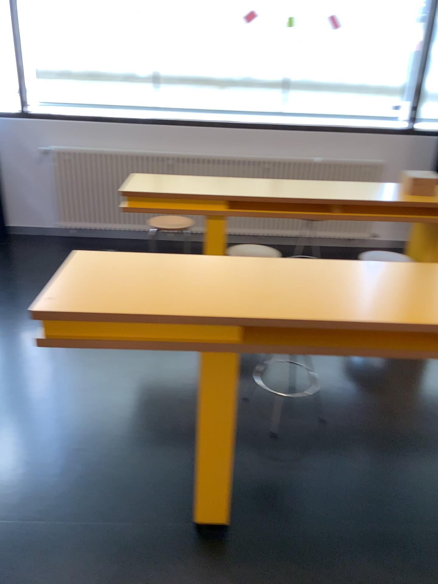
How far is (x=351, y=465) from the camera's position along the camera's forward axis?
2.08 meters

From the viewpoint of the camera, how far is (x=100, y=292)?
148cm

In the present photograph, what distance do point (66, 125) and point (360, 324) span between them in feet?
12.2

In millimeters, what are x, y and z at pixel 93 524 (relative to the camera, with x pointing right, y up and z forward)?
(-453, -870, 1755)

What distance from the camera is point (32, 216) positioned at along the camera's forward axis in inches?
183

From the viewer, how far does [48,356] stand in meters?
2.76

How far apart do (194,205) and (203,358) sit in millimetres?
1534

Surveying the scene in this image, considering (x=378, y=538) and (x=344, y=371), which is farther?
(x=344, y=371)

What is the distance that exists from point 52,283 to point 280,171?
9.89ft

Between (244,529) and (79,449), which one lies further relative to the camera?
(79,449)

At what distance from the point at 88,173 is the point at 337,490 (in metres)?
3.49

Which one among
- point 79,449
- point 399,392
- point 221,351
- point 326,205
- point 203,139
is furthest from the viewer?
point 203,139

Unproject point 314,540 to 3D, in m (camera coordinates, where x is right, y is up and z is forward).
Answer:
(0.35, -0.92, 1.74)

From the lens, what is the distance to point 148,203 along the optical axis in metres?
2.84

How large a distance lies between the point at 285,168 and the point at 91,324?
3.17 meters

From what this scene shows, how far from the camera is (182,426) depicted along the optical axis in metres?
2.26

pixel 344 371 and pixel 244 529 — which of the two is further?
pixel 344 371

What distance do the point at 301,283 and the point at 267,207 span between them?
1246 millimetres

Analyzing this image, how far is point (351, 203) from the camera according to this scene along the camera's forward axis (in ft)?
9.25

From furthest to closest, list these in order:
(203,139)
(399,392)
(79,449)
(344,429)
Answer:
1. (203,139)
2. (399,392)
3. (344,429)
4. (79,449)

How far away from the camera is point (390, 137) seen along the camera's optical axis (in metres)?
4.36

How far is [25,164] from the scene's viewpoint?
444 centimetres

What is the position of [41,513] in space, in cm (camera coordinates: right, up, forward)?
(-66, -85, 179)
